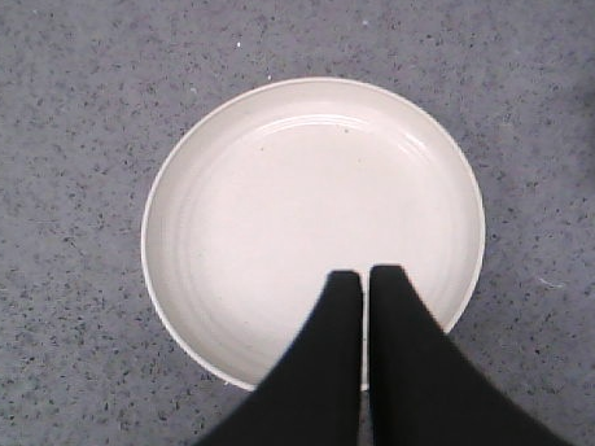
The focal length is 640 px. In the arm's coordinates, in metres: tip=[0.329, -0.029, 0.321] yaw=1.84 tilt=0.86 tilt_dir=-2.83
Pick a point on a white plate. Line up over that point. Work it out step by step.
White plate: at (221, 214)
Going straight down, the gripper lands at: (366, 429)
Error right in the picture ≈ -0.088 m
Error up in the picture ≈ 0.117 m
Picture right, in the arm's axes = (cos(yaw), sin(yaw)) = (cos(1.84), sin(1.84)) = (-0.266, 0.964)
Picture up, in the arm's axes = (-sin(yaw), cos(yaw)) = (-0.964, -0.266)
Move = error right × picture right + error up × picture up = -0.088 × (-0.266, 0.964) + 0.117 × (-0.964, -0.266) = (-0.089, -0.116) m
Goal = tip + move = (0.329, -0.029) + (-0.089, -0.116) = (0.240, -0.145) m
Distance to move = √((-0.089)² + (-0.116)²) = 0.146 m
Lined up already (within 0.02 m)? 0.146 ≥ 0.02, so no
